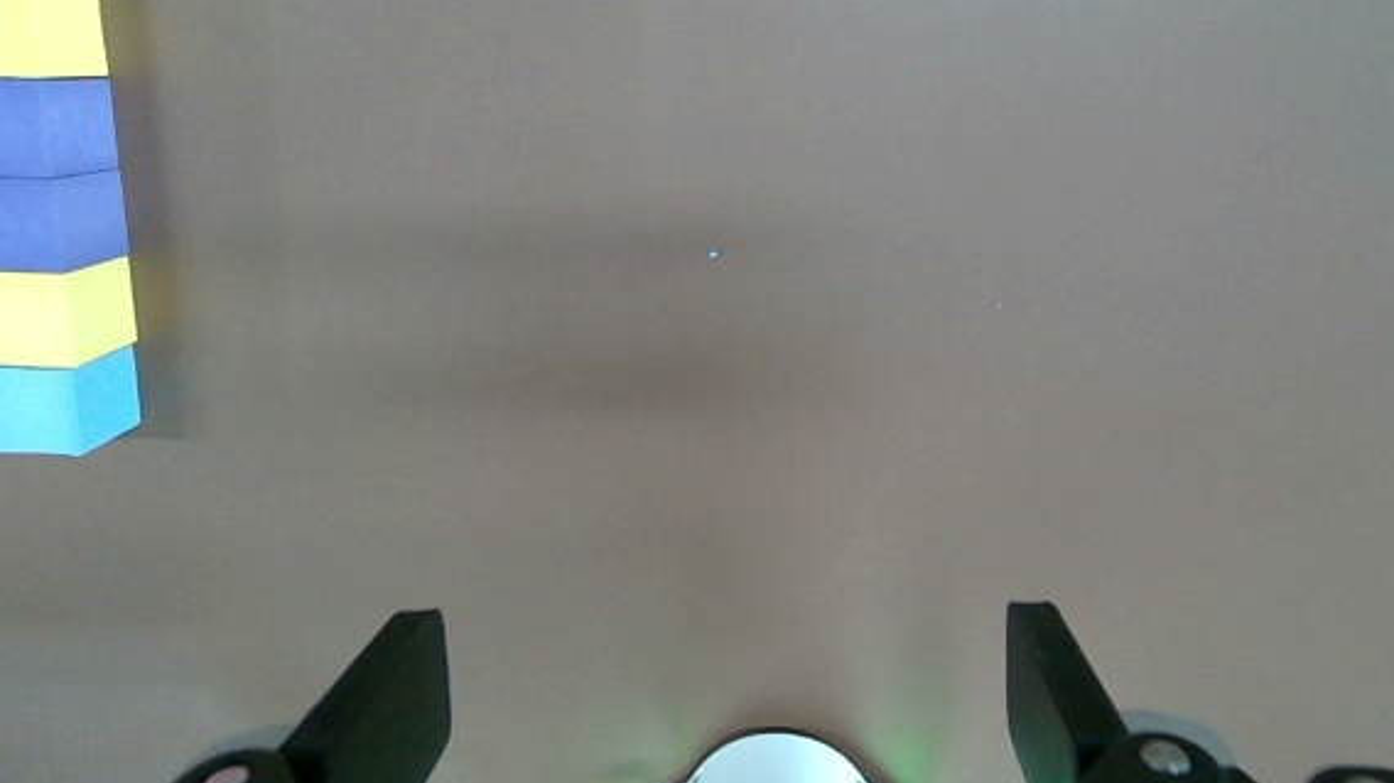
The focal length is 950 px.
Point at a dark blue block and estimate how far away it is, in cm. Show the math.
Position in the image: (57, 123)
Edges: (58, 79), (58, 175)
Span in the image = 175 - 79 = 96 px
Real span ≈ 5.9 cm
Depth = focal length · real span / span in the image = 950 · 5.9 / 96 = 58.4 cm
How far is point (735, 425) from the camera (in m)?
0.666
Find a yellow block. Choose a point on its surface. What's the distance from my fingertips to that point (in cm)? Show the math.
Where the fingertips would meet: pixel (728, 622), depth ≈ 16.4 cm
Yellow block: pixel (62, 320), depth ≈ 59.5 cm
Ahead = object depth - fingertip depth = 59.5 - 16.4 = 43.1 cm
Right of the fingertips ≈ -45.0 cm
Down from the fingertips ≈ -3.2 cm
Total distance = √(ahead² + right² + down²) = √(43.1² + (-45.0)² + (-3.2)²) = 62.4 cm
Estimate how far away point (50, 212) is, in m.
0.579
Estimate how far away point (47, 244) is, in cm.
58.3
